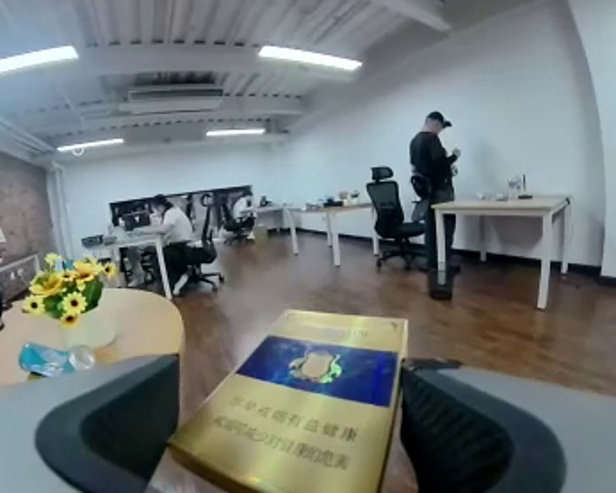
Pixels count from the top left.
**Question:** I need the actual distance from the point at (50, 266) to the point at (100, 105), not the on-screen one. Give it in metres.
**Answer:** approx 4.440 m

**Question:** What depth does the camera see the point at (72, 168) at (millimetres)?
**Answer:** That's 3892 mm.

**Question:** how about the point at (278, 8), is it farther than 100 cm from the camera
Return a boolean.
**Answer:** True

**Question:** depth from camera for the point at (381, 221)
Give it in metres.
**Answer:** It's about 3.108 m away.

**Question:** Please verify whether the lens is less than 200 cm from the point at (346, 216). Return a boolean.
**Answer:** False

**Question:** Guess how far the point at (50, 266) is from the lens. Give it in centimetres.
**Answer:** The camera is 35.3 cm from the point at (50, 266).

